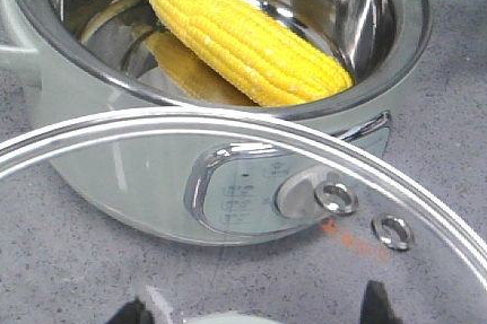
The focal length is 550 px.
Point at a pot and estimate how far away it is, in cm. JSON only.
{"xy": [74, 57], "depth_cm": 25.9}
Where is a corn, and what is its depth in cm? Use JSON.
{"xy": [277, 68], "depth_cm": 34.3}
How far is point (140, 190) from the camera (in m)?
0.303
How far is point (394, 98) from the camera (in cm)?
29.8
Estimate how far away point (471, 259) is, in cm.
19.0
